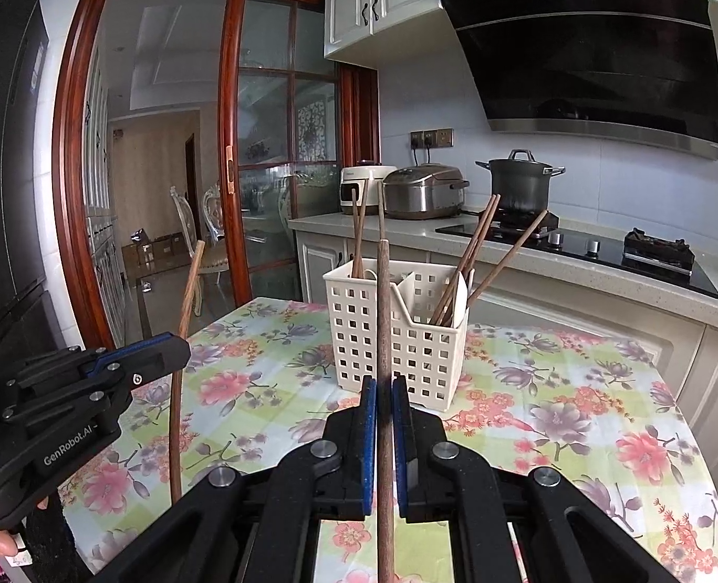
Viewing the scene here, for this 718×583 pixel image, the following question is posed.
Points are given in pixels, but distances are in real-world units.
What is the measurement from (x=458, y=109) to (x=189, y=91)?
4.39 metres

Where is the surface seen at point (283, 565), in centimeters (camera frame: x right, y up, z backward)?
(-1.5, -4.8, -4.1)

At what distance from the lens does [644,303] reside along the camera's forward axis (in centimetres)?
45.9

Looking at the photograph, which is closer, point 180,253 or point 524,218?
point 524,218

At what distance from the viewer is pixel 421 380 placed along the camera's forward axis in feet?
1.10

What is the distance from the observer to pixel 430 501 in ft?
0.20

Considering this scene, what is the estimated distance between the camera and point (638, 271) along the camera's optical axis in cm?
51.4

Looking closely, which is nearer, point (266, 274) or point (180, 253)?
point (266, 274)

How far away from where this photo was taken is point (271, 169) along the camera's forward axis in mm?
1496

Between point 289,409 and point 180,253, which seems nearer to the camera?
point 289,409

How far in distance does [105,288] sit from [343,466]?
2.37 m

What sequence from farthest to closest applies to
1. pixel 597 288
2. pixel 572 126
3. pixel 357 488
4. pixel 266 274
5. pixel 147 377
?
pixel 266 274 → pixel 572 126 → pixel 597 288 → pixel 147 377 → pixel 357 488

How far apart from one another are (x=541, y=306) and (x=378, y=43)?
1.31 m

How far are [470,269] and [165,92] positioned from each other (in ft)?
16.83

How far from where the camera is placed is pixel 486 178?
1.26m

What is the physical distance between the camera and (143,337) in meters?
2.20

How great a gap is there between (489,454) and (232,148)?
1.47 m

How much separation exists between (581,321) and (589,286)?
0.324ft

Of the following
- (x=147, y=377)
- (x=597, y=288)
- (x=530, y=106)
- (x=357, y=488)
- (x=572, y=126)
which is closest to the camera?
(x=357, y=488)

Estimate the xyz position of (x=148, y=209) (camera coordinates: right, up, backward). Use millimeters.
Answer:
(-3585, 1430, -4545)

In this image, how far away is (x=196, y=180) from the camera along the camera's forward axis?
4.76m

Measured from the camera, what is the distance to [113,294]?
2045 mm

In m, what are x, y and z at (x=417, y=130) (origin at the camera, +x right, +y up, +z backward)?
(0.282, 0.814, -1.469)
